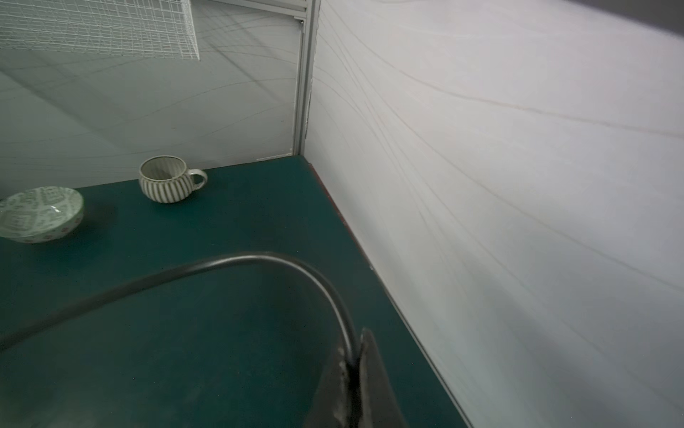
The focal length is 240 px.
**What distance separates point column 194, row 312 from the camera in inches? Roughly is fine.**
Approximately 18 inches.

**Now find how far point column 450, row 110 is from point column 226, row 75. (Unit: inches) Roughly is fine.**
Approximately 22 inches.

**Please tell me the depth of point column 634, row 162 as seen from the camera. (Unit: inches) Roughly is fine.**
Approximately 9 inches.

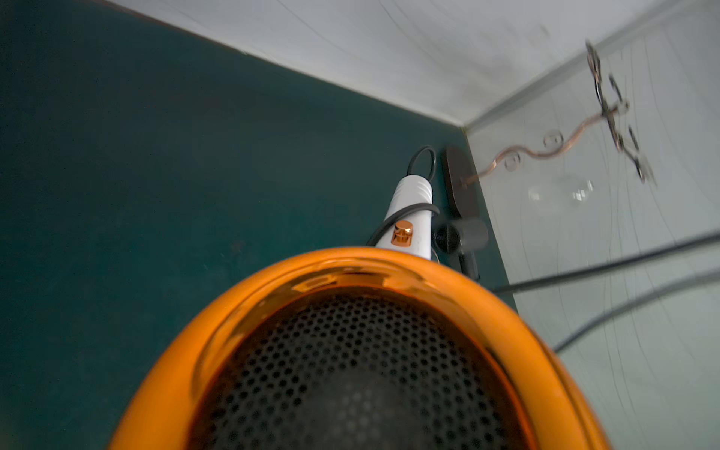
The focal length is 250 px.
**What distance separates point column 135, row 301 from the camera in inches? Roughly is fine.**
Approximately 10 inches.

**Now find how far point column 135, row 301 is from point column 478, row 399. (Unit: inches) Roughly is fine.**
Approximately 13 inches.

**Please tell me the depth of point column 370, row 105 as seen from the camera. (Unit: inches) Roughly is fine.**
Approximately 23 inches.

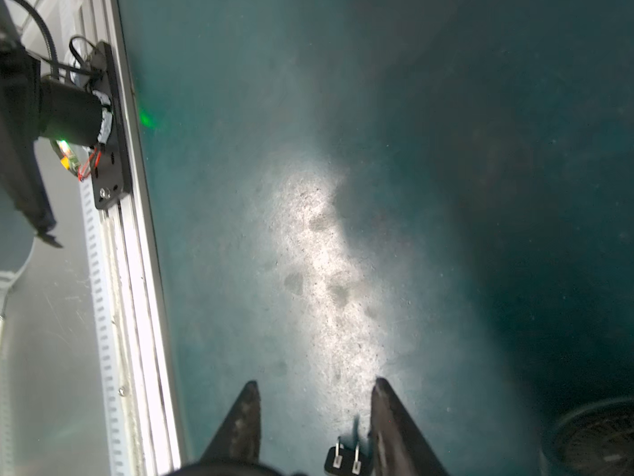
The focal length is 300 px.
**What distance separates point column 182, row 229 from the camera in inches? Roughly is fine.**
Approximately 12 inches.

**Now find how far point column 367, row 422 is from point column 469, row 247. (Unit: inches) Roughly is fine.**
Approximately 5 inches.

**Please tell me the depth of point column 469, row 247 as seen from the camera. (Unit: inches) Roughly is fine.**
Approximately 7 inches.

